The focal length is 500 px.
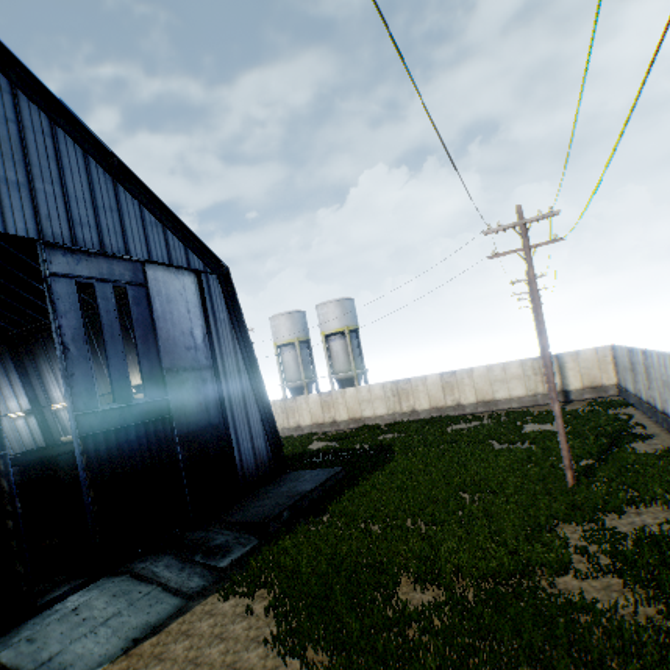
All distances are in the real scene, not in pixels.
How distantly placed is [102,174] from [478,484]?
18.5 m

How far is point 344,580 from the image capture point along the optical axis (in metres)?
12.6

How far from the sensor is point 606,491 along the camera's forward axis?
16761mm

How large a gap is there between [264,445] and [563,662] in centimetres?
1835

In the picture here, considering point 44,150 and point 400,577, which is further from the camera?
point 44,150

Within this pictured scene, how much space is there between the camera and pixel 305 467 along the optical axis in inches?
1103

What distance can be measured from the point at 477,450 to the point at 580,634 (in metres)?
16.1

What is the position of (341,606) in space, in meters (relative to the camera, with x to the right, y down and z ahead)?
(0.12, 6.23, 10.99)

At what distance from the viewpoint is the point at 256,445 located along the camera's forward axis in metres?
24.3

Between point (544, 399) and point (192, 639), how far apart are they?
35.0m

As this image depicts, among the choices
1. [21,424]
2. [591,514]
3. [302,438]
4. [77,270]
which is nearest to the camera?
[591,514]

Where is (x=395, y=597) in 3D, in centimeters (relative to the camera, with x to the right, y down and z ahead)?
(142, 631, 1170)

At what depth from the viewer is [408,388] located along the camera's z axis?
43.7 m

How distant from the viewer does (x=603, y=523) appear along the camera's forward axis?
14.3m

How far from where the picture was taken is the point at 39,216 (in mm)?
15146

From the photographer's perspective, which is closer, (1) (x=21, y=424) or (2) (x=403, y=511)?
(2) (x=403, y=511)

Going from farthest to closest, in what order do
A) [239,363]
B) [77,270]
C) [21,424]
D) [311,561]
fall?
[21,424], [239,363], [77,270], [311,561]

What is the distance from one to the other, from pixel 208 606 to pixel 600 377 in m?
35.0

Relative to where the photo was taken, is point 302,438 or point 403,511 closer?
point 403,511

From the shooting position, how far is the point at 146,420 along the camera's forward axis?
17187 mm

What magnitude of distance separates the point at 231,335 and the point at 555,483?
15.1 m

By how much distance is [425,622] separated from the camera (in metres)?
9.80

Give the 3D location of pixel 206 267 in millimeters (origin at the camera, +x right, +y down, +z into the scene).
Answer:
(-6171, -3113, 23519)
